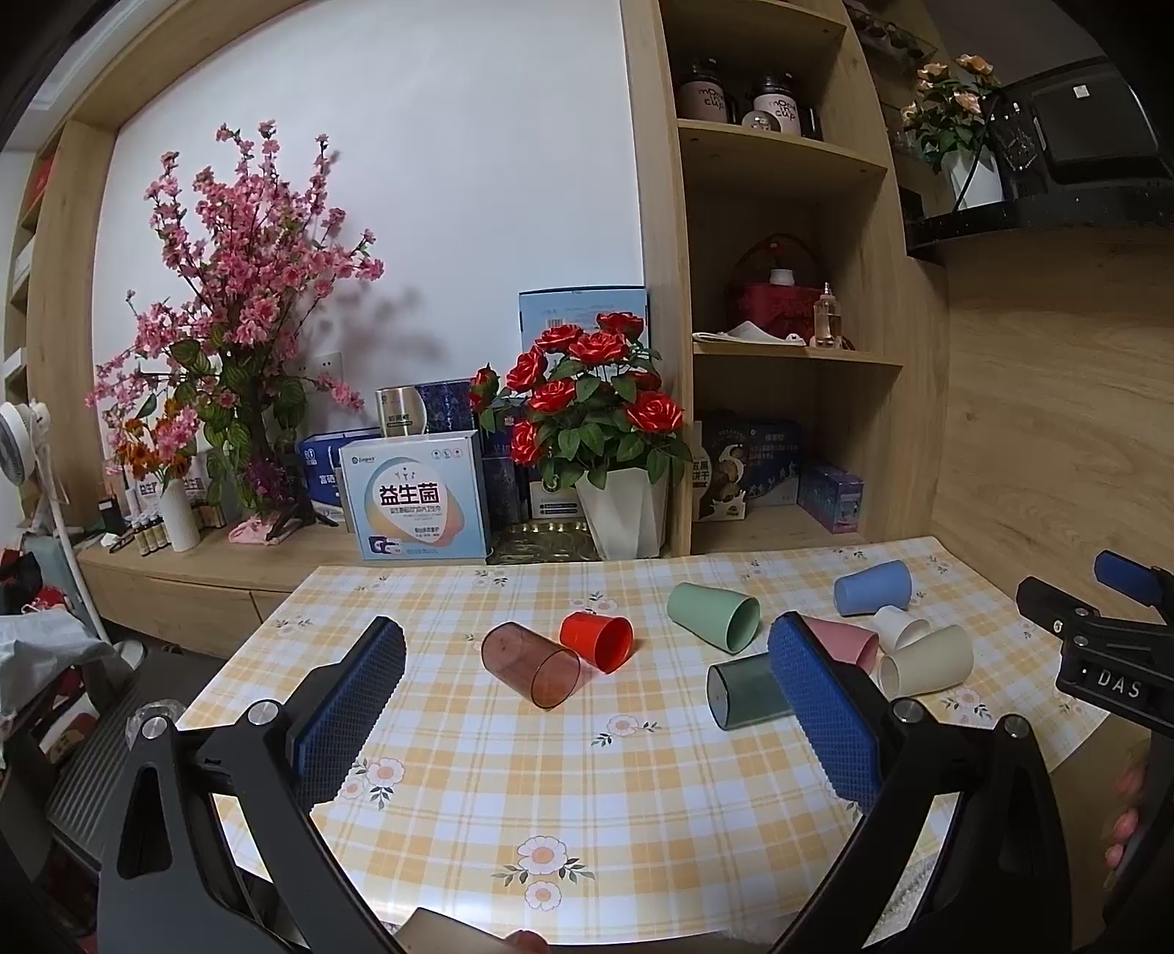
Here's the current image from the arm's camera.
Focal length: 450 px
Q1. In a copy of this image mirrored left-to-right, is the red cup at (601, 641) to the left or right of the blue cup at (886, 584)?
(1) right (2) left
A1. (1)

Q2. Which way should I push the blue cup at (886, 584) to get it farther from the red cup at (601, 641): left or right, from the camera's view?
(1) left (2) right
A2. (2)

